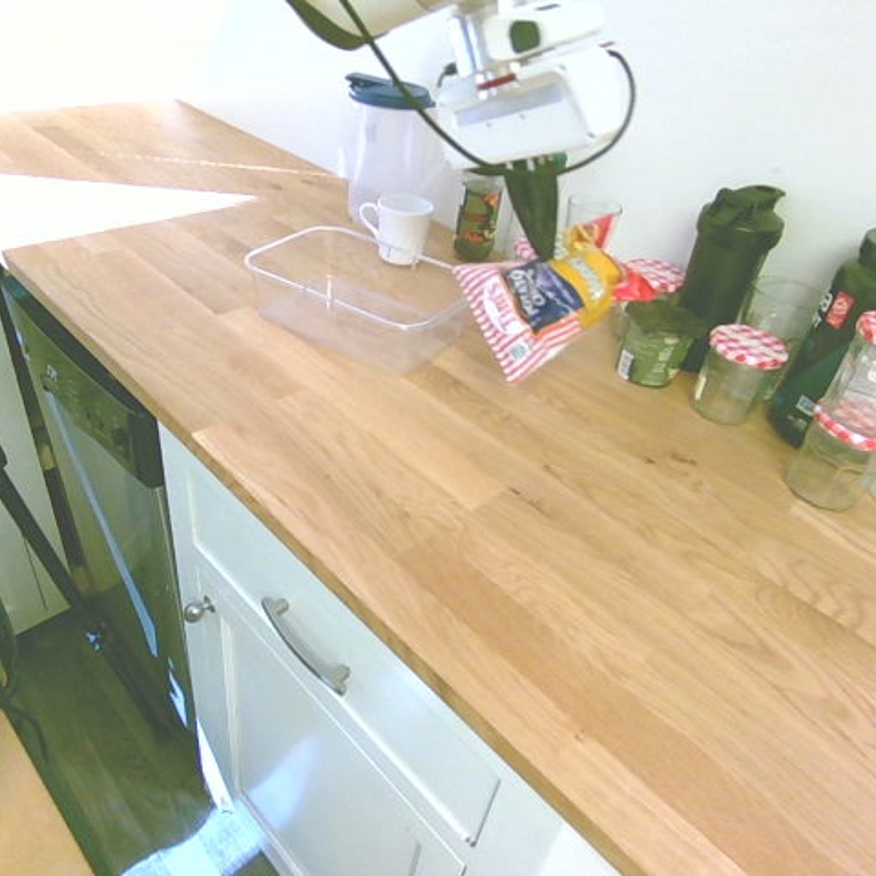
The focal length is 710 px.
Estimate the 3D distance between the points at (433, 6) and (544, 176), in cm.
18.1
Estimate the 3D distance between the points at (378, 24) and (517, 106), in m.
0.140
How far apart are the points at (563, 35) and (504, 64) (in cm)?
6.3
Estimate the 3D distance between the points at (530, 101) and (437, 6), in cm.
11.3
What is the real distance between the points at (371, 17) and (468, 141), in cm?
17.0
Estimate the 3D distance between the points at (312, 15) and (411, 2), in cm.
8.0
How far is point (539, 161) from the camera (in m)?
0.651
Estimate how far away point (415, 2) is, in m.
0.545
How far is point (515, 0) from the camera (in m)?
0.585
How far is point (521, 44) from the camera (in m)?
0.577
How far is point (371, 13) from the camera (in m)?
0.557
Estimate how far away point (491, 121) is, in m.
0.662
